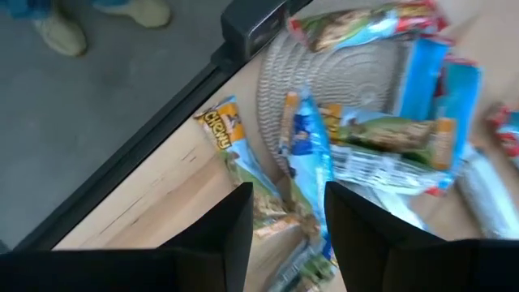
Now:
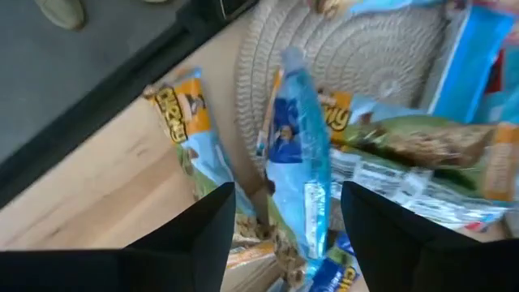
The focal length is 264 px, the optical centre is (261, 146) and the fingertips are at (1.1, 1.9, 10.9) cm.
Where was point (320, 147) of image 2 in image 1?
[324, 144]
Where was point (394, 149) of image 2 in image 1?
[373, 141]
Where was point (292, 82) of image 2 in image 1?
[303, 104]
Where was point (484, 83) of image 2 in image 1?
[432, 91]
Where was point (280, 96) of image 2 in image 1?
[297, 114]
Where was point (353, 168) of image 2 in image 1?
[346, 156]
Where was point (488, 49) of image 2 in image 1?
[432, 67]
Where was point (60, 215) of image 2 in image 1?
[134, 211]
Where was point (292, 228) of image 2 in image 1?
[309, 200]
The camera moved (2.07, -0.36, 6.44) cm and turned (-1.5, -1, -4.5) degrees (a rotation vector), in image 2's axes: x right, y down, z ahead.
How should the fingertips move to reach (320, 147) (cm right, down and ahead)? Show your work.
Same point in image 1: (324, 144)
Lens distortion: small
With the camera's turn undone = (324, 144) rotated by (1.5, 1, 4.5) degrees = (329, 142)
Parallax in x = 329 - 320 = 9 px, too small to triangulate
Depth ≈ 11.7 cm
Right of the camera = (x - centre x) * depth / focal length = (320 - 261) * 11.7 / 264 = 2.6 cm
Down from the camera = (y - centre y) * depth / focal length = (147 - 146) * 11.7 / 264 = 0.0 cm
Offset = (right, down, depth) - fingertips = (2.6, 0.0, 11.7) - (1.1, 1.9, 10.9) = (1.5, -1.9, 0.8) cm
Would closing now pinch that exact spot? maybe
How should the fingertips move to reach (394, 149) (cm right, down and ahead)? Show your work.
Same point in image 1: (373, 141)
Lens distortion: small
With the camera's turn undone = (373, 141) rotated by (1.5, 1, 4.5) degrees = (379, 143)
Parallax in x = 379 - 394 = -15 px
Pixels from centre = 379 - 261 = 118 px
Depth = (focal length * move right - pixels from centre * move ahead) / parallax = (264 * 2.07 - 118 * 6.44) / (-15) = (546.48 - 759.92) / (-15) = -213.44 / (-15) = 14.2 cm
Right of the camera = (x - centre x) * depth / focal length = (394 - 261) * 14.2 / 264 = 7.2 cm
Down from the camera = (y - centre y) * depth / focal length = (149 - 146) * 14.2 / 264 = 0.2 cm
Offset = (right, down, depth) - fingertips = (7.2, 0.2, 14.2) - (1.1, 1.9, 10.9) = (6.1, -1.7, 3.3) cm
Would closing now pinch that exact spot? no
